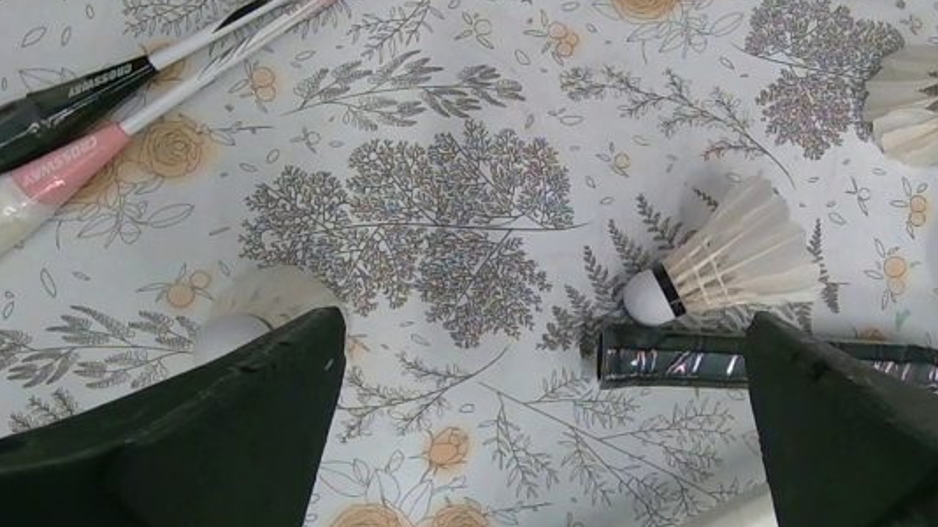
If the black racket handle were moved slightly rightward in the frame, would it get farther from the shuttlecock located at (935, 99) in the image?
no
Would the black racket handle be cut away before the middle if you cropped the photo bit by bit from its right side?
no
